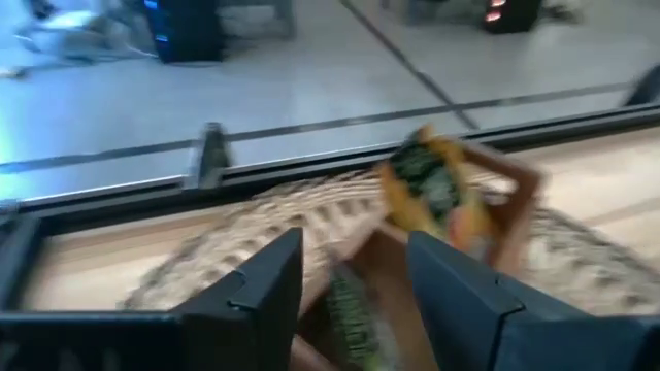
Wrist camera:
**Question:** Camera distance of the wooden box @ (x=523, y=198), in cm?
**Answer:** The wooden box @ (x=523, y=198) sits about 20.5 cm away.

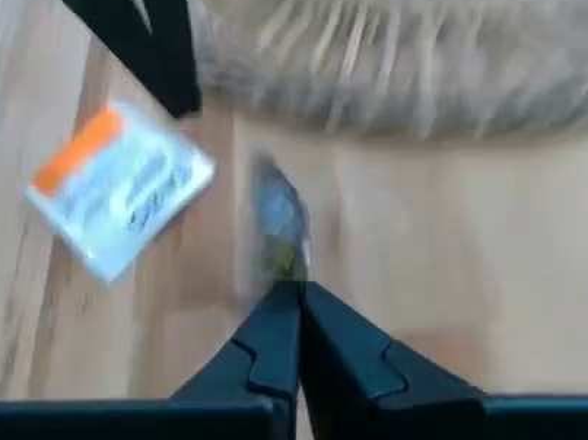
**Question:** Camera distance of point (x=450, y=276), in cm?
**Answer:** Point (x=450, y=276) sits about 16.5 cm away.

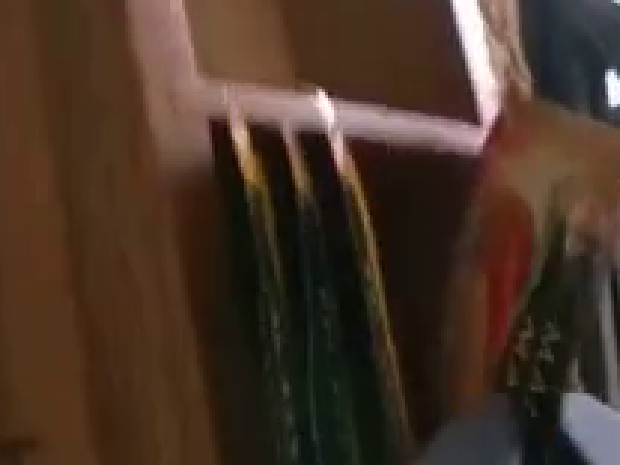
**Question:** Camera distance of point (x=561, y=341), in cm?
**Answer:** Point (x=561, y=341) sits about 10.2 cm away.

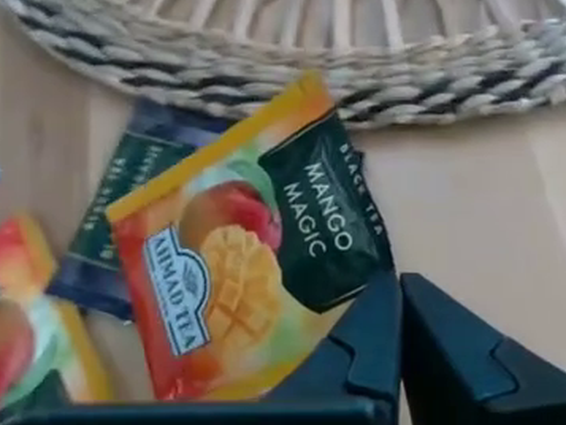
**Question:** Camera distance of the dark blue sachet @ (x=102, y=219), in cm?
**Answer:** The dark blue sachet @ (x=102, y=219) sits about 16.2 cm away.

